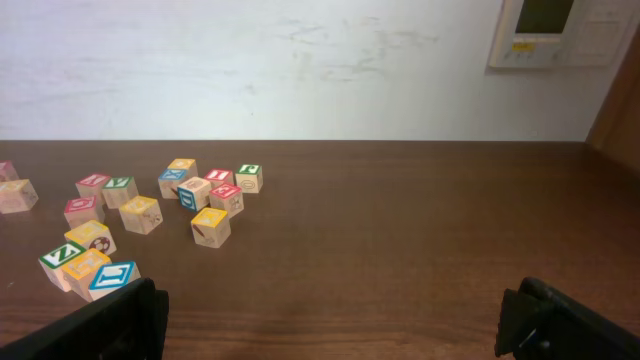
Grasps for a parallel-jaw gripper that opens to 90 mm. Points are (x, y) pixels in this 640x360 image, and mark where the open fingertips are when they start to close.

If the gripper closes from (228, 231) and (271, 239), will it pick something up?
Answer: No

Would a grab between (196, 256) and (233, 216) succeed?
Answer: Yes

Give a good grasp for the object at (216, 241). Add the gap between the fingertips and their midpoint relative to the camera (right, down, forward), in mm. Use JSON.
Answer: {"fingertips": [[186, 226], [243, 238]], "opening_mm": 74, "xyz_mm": [-117, 61, 370]}

